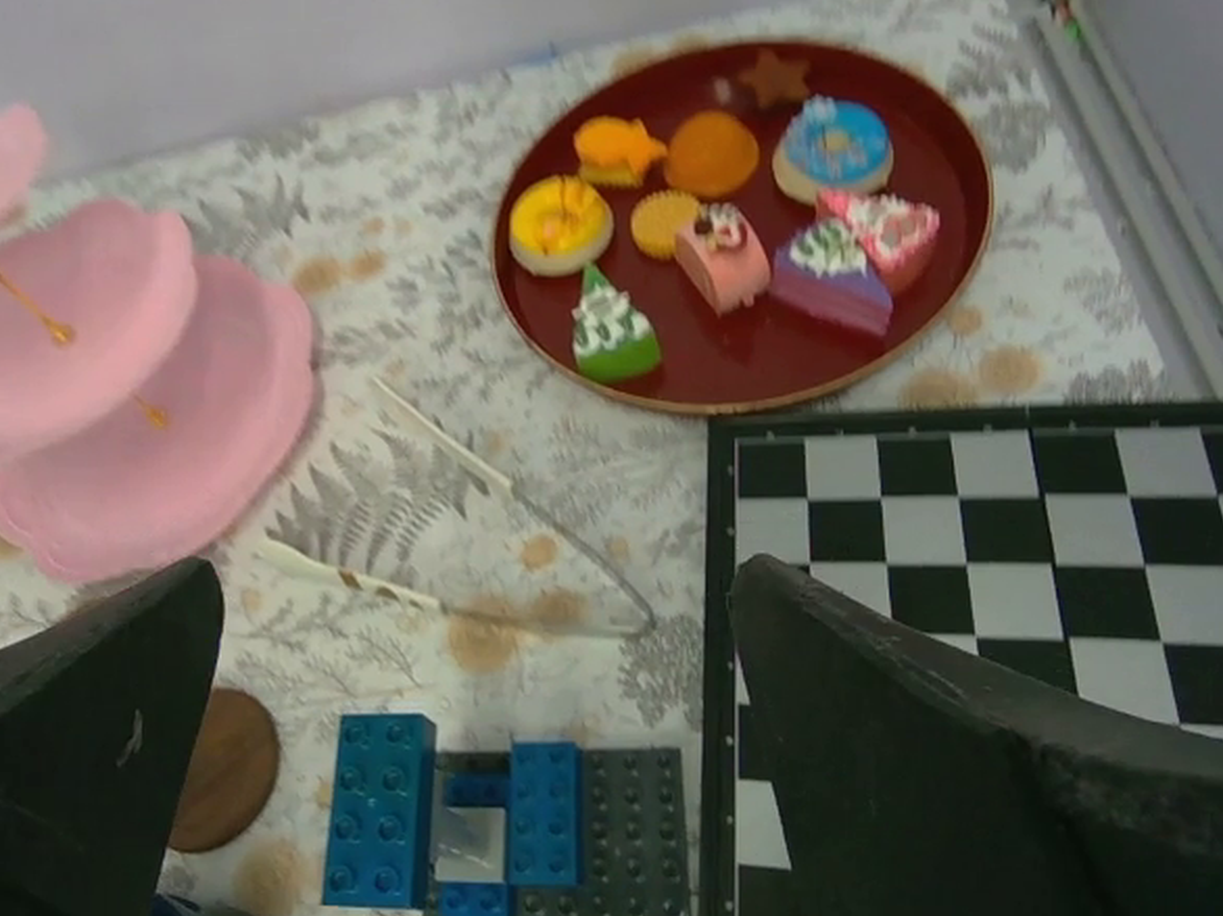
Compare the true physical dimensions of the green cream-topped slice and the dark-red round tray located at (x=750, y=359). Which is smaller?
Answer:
the green cream-topped slice
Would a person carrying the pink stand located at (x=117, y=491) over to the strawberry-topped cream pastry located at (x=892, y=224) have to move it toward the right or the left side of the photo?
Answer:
right
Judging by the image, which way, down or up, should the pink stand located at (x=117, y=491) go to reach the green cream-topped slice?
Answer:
up
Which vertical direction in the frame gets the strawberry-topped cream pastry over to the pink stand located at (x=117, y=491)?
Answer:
down
